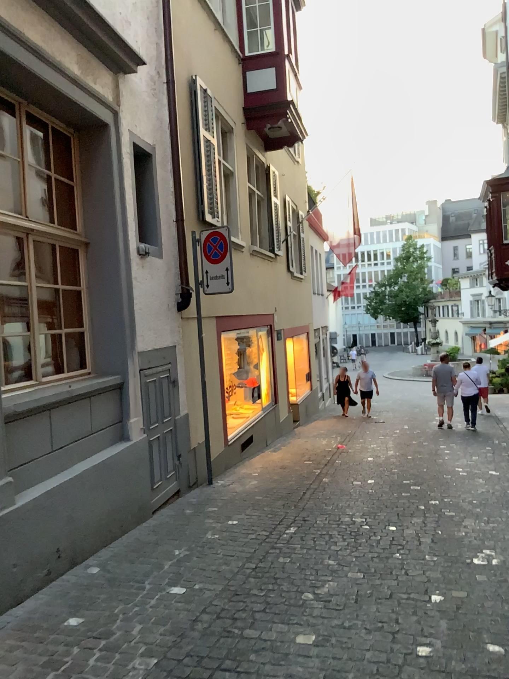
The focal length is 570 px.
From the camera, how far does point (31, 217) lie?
468cm

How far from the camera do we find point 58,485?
397 cm

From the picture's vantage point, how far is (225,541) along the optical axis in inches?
183

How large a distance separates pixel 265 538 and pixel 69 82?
3979 mm

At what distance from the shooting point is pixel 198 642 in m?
3.02

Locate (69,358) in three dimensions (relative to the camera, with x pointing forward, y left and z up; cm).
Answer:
(493, 161, -23)

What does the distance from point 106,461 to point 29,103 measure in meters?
2.97

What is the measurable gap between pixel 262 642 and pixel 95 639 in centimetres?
90

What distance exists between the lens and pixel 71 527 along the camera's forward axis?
4.10 m

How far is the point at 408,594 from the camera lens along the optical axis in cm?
352

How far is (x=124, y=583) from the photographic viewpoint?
381 centimetres

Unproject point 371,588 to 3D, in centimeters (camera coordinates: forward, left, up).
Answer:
(361, -75, -164)

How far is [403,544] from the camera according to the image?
4.44 meters

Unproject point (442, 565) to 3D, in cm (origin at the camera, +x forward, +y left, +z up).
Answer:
(400, -134, -165)

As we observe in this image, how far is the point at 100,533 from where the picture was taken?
178 inches
